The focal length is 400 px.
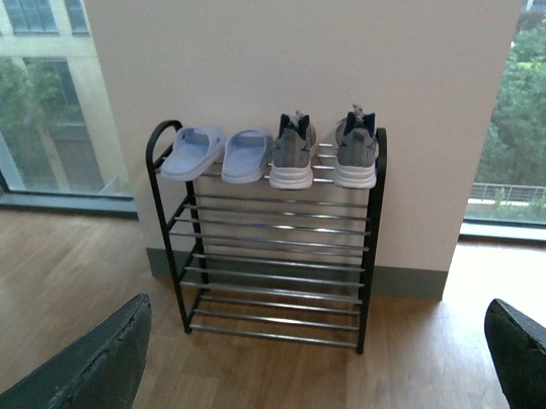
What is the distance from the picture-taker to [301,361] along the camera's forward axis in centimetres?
104.2

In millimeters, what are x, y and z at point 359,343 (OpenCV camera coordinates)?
(225, 364, 1033)

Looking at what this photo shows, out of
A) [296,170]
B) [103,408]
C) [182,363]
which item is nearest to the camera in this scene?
[103,408]

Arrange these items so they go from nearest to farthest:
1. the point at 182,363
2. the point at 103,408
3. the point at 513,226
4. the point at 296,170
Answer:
the point at 103,408 → the point at 296,170 → the point at 182,363 → the point at 513,226

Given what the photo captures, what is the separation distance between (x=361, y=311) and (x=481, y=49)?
25.70 inches

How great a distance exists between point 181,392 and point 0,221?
1299 millimetres

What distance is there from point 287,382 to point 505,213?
1.002m

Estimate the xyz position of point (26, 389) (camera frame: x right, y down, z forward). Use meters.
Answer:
(-0.042, 0.031, 0.068)

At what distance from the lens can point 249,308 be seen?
1.201 m

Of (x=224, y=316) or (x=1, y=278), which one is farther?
(x=1, y=278)

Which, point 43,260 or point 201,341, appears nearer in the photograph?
point 201,341

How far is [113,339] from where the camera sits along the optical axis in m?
0.081

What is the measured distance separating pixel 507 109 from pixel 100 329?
4.659 ft

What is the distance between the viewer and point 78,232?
1.679 meters

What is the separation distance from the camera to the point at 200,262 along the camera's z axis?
1.236m

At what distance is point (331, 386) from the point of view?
973mm

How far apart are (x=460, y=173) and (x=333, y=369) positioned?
0.584 m

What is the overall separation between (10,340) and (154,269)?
0.455 meters

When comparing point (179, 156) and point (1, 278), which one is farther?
point (1, 278)

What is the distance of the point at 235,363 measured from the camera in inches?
41.33

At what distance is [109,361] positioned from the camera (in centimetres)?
7.8

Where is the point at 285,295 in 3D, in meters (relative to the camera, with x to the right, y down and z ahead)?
(0.036, 0.264, 1.167)

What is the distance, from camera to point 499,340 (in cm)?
9.1
